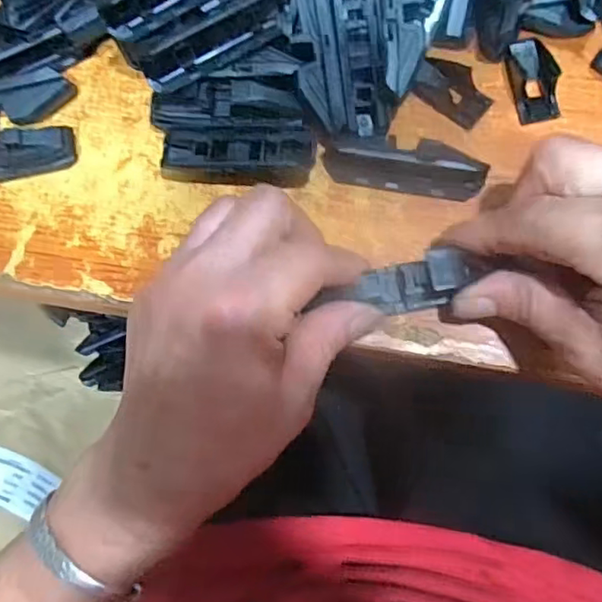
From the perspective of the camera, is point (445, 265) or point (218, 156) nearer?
point (445, 265)

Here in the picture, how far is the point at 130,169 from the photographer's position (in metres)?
0.29

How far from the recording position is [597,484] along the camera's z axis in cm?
41.9

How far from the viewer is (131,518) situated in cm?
21.1

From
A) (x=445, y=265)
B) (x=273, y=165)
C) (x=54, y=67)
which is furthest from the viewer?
(x=54, y=67)

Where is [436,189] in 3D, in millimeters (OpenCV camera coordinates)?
(63, -52, 275)

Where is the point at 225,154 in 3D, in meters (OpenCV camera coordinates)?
(-0.035, -0.068, 0.273)

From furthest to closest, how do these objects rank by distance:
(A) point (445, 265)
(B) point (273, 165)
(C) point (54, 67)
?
1. (C) point (54, 67)
2. (B) point (273, 165)
3. (A) point (445, 265)

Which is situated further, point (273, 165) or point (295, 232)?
point (273, 165)

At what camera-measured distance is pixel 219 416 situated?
0.656ft

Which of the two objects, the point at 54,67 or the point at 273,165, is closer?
the point at 273,165

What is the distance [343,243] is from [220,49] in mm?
107

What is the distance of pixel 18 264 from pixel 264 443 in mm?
157

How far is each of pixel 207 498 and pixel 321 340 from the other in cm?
7.4

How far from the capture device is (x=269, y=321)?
204 mm

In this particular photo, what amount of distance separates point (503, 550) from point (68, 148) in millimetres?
361

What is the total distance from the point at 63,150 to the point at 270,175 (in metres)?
0.10

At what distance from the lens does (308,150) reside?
10.66 inches

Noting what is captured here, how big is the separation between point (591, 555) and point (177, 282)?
0.37 m

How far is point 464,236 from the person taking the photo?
23.9 cm

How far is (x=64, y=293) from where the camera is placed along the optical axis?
0.28 m

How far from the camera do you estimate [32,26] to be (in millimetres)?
289

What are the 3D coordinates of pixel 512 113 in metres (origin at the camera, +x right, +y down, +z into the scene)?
(0.103, -0.091, 0.286)
